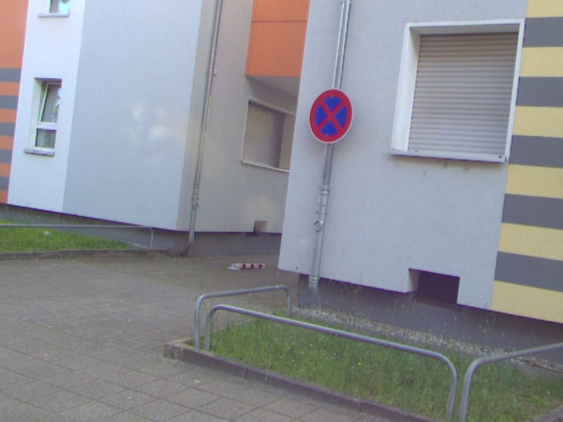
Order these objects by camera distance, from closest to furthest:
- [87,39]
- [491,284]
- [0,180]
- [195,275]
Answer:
[491,284]
[195,275]
[87,39]
[0,180]

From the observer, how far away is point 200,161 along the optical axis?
40.1 ft

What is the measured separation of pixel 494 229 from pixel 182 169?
23.4 ft

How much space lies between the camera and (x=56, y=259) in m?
10.4

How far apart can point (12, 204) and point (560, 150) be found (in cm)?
1187

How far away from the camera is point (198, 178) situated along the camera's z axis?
12.2 meters

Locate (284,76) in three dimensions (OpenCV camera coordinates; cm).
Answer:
(9, -259, 1293)

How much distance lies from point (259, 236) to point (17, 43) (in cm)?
658

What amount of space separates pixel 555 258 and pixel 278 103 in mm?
9647

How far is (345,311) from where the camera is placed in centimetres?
724

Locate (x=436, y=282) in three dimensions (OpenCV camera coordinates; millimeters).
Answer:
(1684, 742, 6818)

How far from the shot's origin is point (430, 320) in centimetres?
668

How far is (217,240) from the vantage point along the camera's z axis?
1351cm

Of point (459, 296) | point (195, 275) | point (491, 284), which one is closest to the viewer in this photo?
point (491, 284)

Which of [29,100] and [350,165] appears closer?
[350,165]

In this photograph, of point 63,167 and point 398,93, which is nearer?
point 398,93

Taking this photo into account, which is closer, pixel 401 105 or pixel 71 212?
pixel 401 105

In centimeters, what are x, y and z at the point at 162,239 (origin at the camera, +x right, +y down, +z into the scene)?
(-224, 52, 1245)

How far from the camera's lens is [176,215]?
1207 centimetres

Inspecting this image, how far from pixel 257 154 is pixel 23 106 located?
5034 mm

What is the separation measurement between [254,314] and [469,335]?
2503 mm

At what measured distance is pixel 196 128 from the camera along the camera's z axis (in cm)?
1221

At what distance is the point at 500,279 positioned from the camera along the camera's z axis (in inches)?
241
